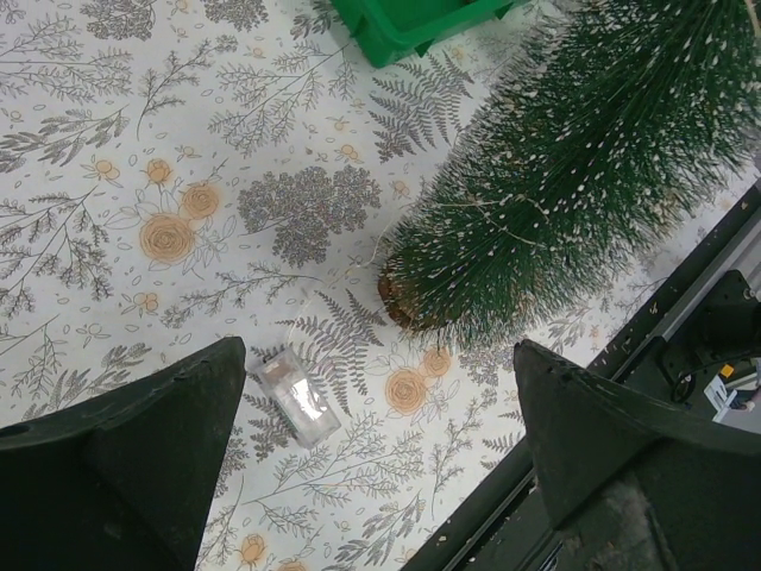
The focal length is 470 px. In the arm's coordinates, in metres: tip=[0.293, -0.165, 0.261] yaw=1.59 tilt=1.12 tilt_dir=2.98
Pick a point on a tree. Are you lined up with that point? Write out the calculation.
Tree: pixel (616, 121)
Spot straight below the gripper: (272, 374)
Gap right in the picture ≈ 0.058 m
Gap up in the picture ≈ 0.067 m
Picture right, in the arm's axes = (cos(yaw), sin(yaw)) = (cos(1.59), sin(1.59)) = (-0.019, 1.000)
Picture up, in the arm's axes = (-sin(yaw), cos(yaw)) = (-1.000, -0.019)
Move = gap right · picture right + gap up · picture up = 0.058 · (-0.019, 1.000) + 0.067 · (-1.000, -0.019) = (-0.068, 0.057) m
New position = tip + move = (0.293, -0.165) + (-0.068, 0.057) = (0.225, -0.108) m
Distance to move = √((-0.068)² + 0.057²) = 0.089 m
Lined up (within 0.02 m)? 0.089 ≥ 0.02, so no
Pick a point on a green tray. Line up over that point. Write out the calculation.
Green tray: pixel (389, 29)
Spot straight below the gripper: (272, 374)
Gap right in the picture ≈ 0.074 m
Gap up in the picture ≈ 0.295 m
Picture right, in the arm's axes = (cos(yaw), sin(yaw)) = (cos(1.59), sin(1.59)) = (-0.019, 1.000)
Picture up, in the arm's axes = (-sin(yaw), cos(yaw)) = (-1.000, -0.019)
Move = gap right · picture right + gap up · picture up = 0.074 · (-0.019, 1.000) + 0.295 · (-1.000, -0.019) = (-0.296, 0.068) m
New position = tip + move = (0.293, -0.165) + (-0.296, 0.068) = (-0.003, -0.097) m
Distance to move = √((-0.296)² + 0.068²) = 0.304 m
Lined up before moving (within 0.02 m)? 0.304 ≥ 0.02, so no
